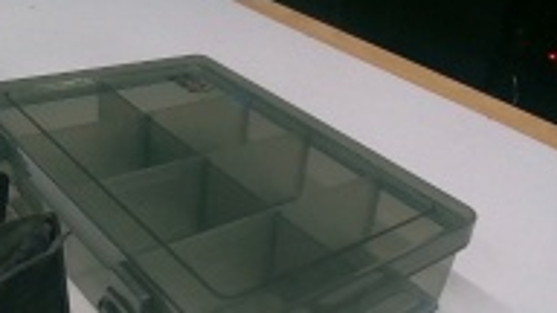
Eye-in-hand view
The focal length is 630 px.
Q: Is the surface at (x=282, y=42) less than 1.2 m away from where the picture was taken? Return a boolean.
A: true
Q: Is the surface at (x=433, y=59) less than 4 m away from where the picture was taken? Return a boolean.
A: true
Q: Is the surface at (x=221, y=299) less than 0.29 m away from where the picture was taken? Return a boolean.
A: true
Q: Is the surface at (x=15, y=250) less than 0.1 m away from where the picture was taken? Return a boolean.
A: true
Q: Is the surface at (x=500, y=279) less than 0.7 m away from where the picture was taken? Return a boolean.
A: true
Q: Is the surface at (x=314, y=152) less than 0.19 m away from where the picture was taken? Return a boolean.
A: false
